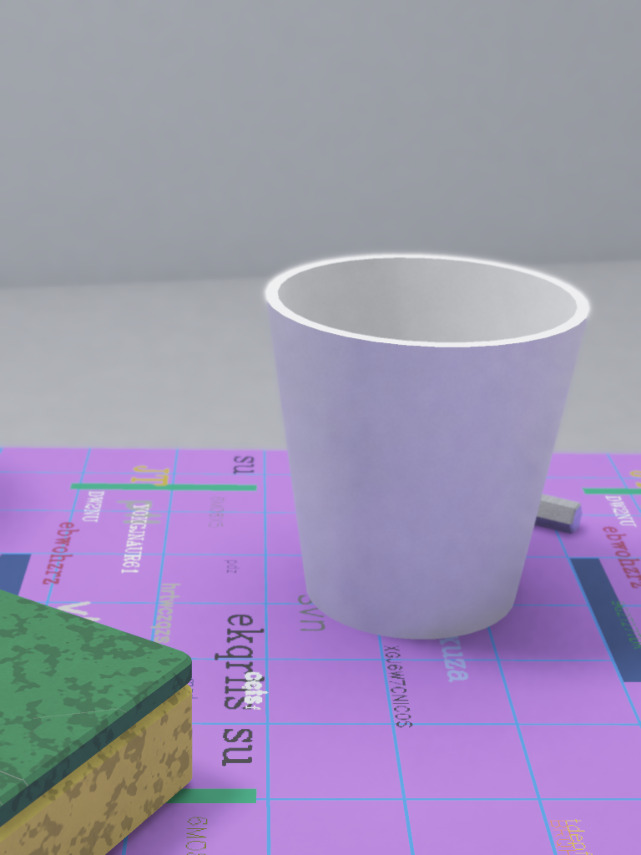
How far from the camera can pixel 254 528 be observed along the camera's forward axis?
16.80 inches

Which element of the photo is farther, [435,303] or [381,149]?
[381,149]

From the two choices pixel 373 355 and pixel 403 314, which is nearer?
pixel 373 355

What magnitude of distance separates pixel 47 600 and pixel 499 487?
0.399 ft

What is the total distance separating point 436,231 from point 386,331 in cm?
281.8

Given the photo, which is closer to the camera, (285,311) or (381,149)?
(285,311)

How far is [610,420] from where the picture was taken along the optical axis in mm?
2387

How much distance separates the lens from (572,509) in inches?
16.79

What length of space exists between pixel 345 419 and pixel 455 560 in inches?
1.80

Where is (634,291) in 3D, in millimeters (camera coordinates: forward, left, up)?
(3096, -659, 284)

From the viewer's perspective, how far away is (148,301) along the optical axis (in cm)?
293.6

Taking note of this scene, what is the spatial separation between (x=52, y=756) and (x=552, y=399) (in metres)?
0.150

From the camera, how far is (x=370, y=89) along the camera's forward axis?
3.033 m

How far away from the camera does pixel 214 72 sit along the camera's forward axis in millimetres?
2938

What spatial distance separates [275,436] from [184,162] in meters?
0.918

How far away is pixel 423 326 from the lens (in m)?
0.404

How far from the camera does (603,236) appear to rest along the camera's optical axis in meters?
3.292

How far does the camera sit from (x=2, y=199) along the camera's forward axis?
2921mm

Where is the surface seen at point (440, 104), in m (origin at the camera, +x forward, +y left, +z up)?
(3.084, -0.250, 0.674)

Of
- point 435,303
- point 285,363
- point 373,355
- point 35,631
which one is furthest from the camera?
point 435,303

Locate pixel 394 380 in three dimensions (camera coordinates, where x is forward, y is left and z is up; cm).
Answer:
(33.4, -1.7, 1.1)

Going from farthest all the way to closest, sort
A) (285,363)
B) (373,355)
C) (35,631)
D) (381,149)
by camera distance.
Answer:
(381,149), (285,363), (373,355), (35,631)

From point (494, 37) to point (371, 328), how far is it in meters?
2.793
